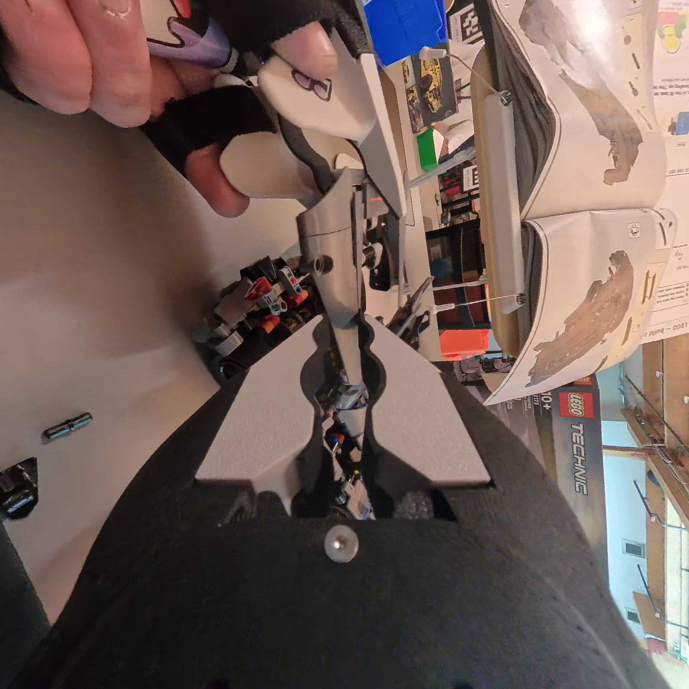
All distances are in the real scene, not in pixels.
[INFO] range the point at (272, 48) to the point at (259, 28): 0.6 centimetres
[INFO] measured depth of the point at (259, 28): 10.2 centimetres
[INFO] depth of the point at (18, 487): 11.7 centimetres
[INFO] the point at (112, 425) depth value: 14.9 centimetres
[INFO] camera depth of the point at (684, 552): 466.1 centimetres
